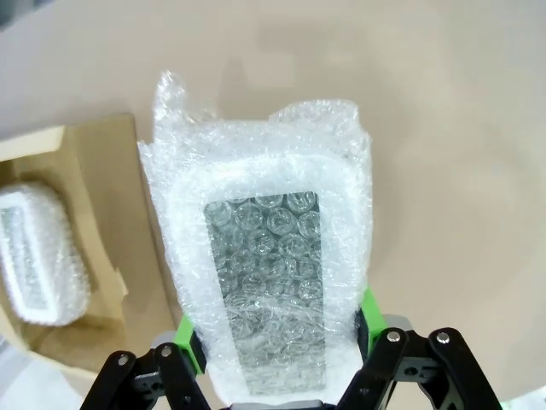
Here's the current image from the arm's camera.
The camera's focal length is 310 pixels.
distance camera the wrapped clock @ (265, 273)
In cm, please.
11.2 centimetres.
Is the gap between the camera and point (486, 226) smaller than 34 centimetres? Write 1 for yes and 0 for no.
1
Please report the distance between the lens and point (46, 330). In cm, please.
28.6 centimetres.
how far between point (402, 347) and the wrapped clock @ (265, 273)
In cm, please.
5.6 centimetres.
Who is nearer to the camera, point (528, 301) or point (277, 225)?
Point (277, 225).
